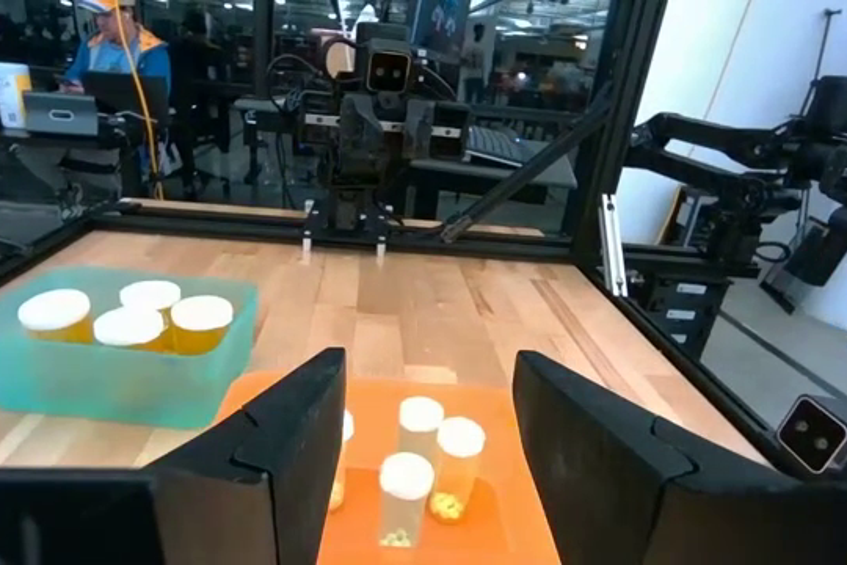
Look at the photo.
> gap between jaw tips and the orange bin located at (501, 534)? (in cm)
25.0 cm in a straight line.
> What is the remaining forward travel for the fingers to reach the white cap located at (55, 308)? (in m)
0.247 m more.
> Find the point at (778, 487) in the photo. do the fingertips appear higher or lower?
In the photo, the fingertips appear higher than the point at (778, 487).
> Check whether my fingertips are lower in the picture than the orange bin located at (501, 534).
No.
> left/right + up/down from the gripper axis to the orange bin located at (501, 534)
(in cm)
Move 6.1 cm right and 19.4 cm down.
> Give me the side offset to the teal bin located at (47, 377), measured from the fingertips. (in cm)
Looks like 24.8 cm left.
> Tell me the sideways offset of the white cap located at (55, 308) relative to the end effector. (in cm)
From here, 25.5 cm left.
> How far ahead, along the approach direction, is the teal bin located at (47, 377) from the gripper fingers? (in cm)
I'd say 21.3 cm.
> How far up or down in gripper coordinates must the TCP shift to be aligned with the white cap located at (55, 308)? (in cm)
It's 8.6 cm down.
